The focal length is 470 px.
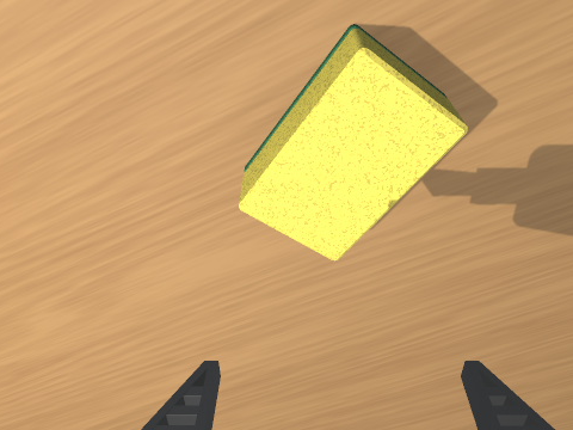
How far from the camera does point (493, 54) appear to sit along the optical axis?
208 millimetres

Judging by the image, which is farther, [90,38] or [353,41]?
[90,38]

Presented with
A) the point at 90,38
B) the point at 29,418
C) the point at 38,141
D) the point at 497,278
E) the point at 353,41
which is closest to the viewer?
the point at 353,41

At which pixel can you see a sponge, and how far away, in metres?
(349, 147), 0.194 metres

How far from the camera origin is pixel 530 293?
29.6 cm

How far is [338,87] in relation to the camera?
179 millimetres

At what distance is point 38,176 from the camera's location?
0.248 metres

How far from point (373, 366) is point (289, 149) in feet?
0.690

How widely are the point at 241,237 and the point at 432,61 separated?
138 millimetres

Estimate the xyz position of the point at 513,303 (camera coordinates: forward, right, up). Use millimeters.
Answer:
(302, 149, -58)

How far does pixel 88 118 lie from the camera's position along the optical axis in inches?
8.99

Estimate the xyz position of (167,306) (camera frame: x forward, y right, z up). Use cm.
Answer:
(30.5, -7.7, -5.9)

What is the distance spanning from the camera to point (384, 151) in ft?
0.641

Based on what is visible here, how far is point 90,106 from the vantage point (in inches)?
8.85

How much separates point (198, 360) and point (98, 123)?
0.186 meters

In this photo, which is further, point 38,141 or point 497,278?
point 497,278

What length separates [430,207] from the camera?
0.844ft

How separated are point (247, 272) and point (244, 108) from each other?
0.352ft
